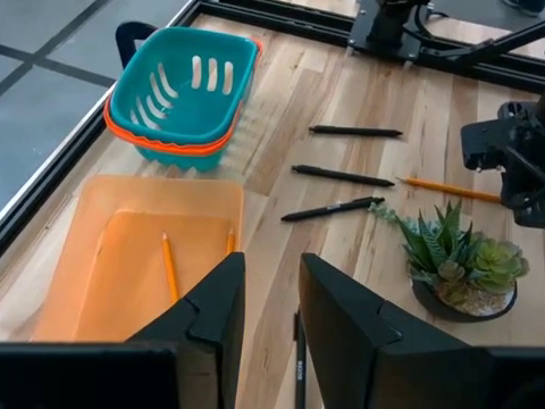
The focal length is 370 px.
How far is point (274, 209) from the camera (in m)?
0.491
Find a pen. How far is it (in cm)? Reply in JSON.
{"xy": [359, 203], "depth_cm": 49.1}
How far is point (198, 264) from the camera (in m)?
0.446
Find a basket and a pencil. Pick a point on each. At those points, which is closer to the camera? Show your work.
Basket: pixel (175, 103), depth ≈ 59.6 cm
Pencil: pixel (165, 238), depth ≈ 45.8 cm
Compare the depths: 45.8 < 59.6
Answer: pencil
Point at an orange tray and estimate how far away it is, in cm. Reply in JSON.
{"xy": [109, 295], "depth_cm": 42.0}
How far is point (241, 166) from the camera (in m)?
0.528
